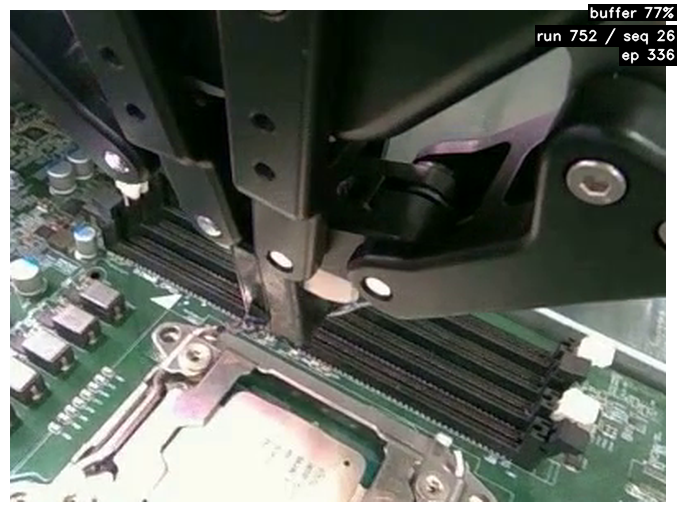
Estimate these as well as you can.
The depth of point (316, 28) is seven centimetres.
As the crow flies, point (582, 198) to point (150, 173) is eight centimetres.
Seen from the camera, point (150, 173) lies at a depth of twelve centimetres.
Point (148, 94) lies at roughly nine centimetres from the camera.
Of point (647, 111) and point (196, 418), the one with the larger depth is point (196, 418).
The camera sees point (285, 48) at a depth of seven centimetres.
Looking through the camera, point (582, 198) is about seven centimetres away.
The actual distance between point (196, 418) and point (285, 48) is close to eleven centimetres.
